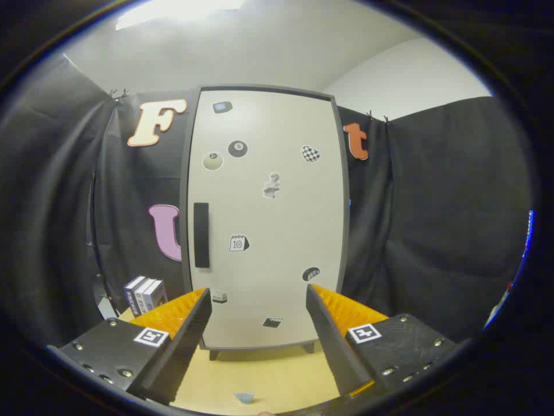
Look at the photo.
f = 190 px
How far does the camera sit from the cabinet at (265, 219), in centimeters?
38.0 cm
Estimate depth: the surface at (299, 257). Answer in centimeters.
39.6 cm
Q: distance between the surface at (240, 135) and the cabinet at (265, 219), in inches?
8.4 in
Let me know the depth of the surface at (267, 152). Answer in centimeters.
38.3 cm
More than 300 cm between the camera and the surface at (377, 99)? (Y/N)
N
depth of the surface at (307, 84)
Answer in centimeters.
191.3 cm
